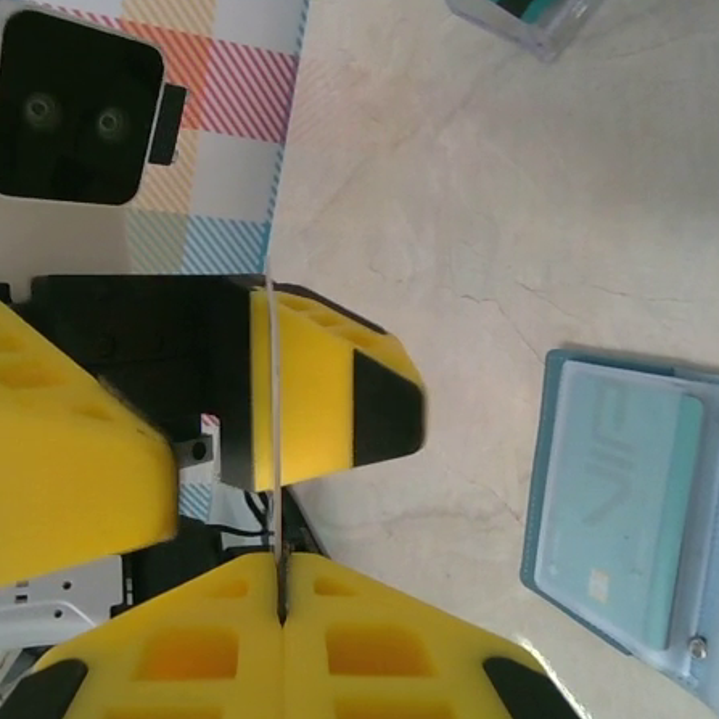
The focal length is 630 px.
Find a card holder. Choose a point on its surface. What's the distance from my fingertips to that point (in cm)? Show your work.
Where the fingertips would meet: pixel (282, 589), depth ≈ 9.3 cm
Card holder: pixel (660, 542), depth ≈ 20.8 cm
Ahead = object depth - fingertip depth = 20.8 - 9.3 = 11.5 cm
Right of the fingertips ≈ 12.7 cm
Down from the fingertips ≈ 2.9 cm
Straight-line distance = sqrt(ahead^2 + right^2 + down^2) = sqrt(11.5^2 + 12.7^2 + 2.9^2) = 17.4 cm
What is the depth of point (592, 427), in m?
0.235
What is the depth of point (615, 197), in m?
0.243
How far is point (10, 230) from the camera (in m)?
0.163
